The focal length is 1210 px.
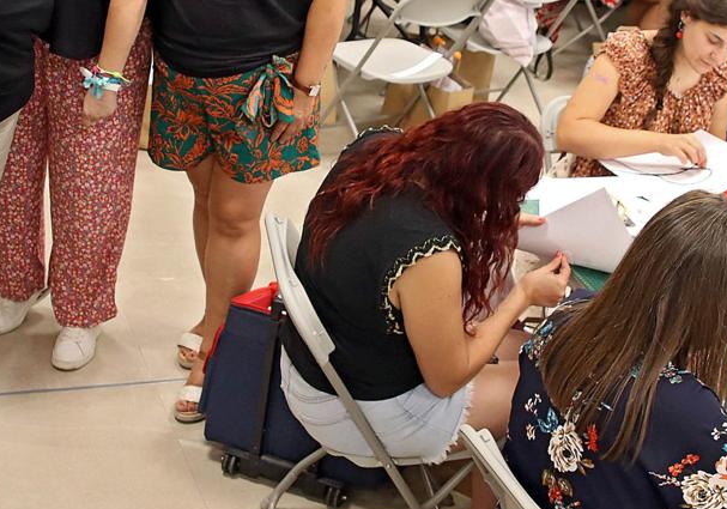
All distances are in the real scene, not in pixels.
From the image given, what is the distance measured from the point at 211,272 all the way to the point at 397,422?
3.38 feet

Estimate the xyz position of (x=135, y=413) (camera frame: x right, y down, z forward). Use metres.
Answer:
(-0.61, 0.42, 3.35)

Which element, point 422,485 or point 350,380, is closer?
point 350,380

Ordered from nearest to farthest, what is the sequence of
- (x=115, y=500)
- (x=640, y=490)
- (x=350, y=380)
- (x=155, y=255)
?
(x=640, y=490) → (x=350, y=380) → (x=115, y=500) → (x=155, y=255)

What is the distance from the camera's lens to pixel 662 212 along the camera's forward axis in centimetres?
199

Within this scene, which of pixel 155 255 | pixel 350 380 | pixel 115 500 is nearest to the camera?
pixel 350 380

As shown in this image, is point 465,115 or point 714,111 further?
point 714,111

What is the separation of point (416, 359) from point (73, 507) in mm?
1009

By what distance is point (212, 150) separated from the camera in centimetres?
328

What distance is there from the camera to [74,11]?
2.96m

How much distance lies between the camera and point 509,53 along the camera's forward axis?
5179 mm

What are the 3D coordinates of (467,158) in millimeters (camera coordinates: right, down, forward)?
(196, -180, 2268)

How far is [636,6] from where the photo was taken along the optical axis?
6.62 metres

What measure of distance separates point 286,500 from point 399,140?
3.69ft

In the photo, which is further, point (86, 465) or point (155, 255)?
point (155, 255)

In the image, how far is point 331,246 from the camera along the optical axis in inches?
95.7

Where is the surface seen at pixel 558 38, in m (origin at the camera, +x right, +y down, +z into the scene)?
(1.11, -1.23, 6.80)

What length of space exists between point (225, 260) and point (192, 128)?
0.39 metres

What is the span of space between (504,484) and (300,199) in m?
2.77

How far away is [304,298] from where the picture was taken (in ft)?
8.18

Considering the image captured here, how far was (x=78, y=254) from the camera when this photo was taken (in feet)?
11.1

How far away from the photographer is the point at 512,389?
2.83 metres

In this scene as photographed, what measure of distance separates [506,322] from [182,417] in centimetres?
114
